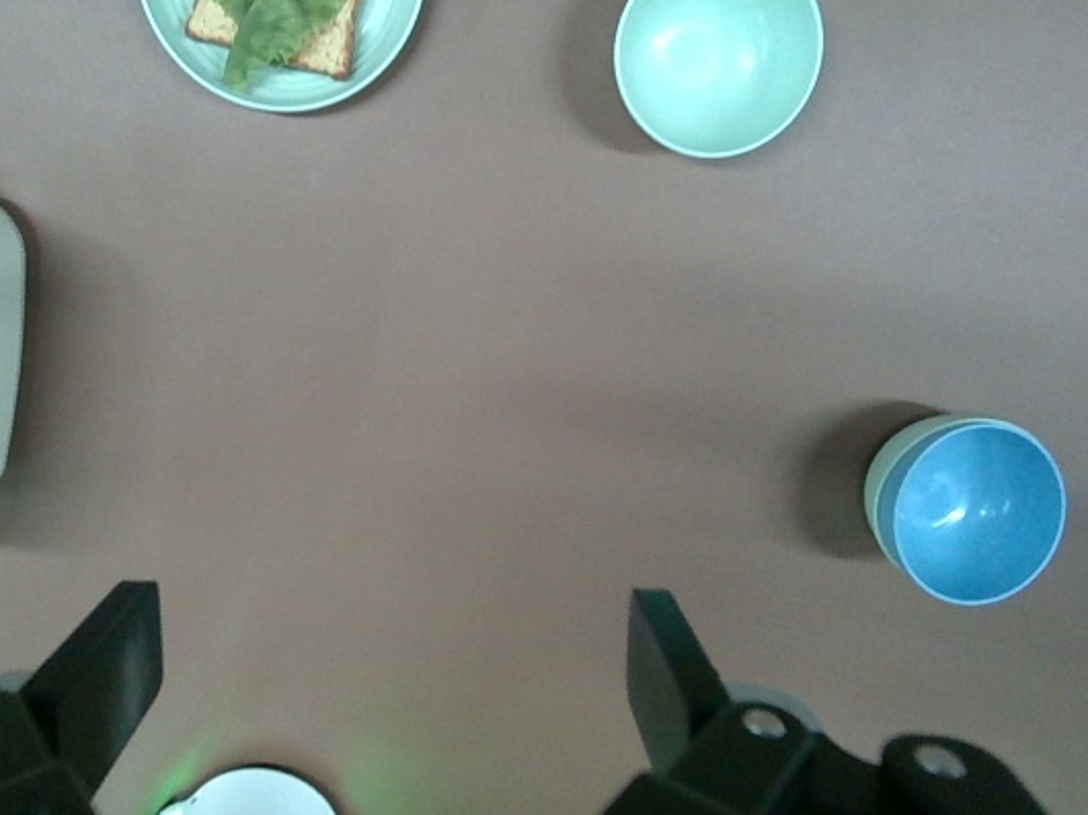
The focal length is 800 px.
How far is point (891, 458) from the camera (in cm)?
58.8
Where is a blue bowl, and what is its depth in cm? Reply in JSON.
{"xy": [965, 508], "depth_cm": 61.8}
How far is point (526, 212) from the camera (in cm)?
59.3
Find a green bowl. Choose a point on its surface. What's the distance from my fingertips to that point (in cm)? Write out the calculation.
Where the fingertips would meet: at (395, 632), depth ≈ 16.4 cm
Green bowl: at (719, 33), depth ≈ 55.1 cm
Ahead = object depth − fingertip depth = 55.1 − 16.4 = 38.7 cm
Right of the fingertips ≈ 20.1 cm
Down from the fingertips ≈ -26.9 cm
Straight-line distance = √(ahead² + right² + down²) = √(38.7² + 20.1² + (-26.9)²) = 51.2 cm
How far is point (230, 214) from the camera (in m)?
0.598
